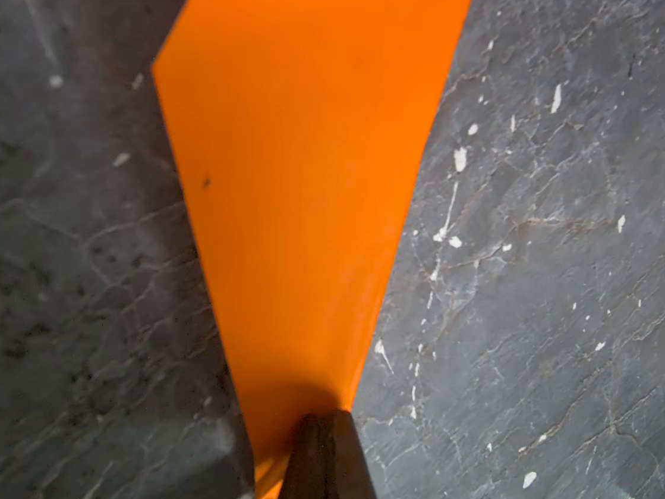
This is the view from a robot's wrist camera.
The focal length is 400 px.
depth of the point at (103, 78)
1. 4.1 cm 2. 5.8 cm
2
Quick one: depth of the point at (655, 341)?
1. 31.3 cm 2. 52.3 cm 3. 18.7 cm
3
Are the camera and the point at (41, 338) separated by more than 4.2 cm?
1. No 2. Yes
2
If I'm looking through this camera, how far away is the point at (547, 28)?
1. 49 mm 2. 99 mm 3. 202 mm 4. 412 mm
2
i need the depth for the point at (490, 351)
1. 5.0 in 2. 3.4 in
1
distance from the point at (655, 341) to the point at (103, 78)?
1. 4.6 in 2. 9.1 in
2
